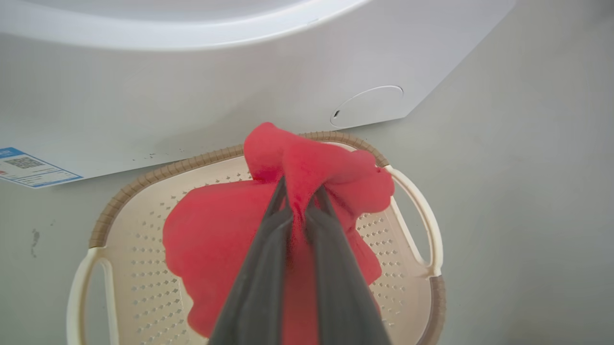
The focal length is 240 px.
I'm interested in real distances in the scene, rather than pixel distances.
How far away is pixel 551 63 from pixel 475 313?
26.62 inches

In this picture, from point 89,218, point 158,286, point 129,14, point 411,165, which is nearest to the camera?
point 129,14

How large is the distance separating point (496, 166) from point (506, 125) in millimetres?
112

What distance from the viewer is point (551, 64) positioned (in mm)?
590

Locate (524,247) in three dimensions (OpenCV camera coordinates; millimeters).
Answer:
(393, 146, 411)

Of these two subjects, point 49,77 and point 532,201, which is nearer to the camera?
point 49,77

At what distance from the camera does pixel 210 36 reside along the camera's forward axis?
0.194 metres

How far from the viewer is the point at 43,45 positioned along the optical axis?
15.6 cm

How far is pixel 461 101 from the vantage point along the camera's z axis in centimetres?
50.6

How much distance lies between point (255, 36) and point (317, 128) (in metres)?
0.218

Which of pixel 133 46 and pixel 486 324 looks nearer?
pixel 133 46

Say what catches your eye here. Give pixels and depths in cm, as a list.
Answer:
- basket [153, 262]: 25.5 cm

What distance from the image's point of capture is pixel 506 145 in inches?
18.91

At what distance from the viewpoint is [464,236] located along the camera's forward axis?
1.323ft

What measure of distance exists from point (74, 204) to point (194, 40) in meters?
0.341

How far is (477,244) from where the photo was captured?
40.2 cm

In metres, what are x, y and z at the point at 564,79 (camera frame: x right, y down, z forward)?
(0.671, -0.225, 0.577)

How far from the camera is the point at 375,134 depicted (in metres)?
0.449
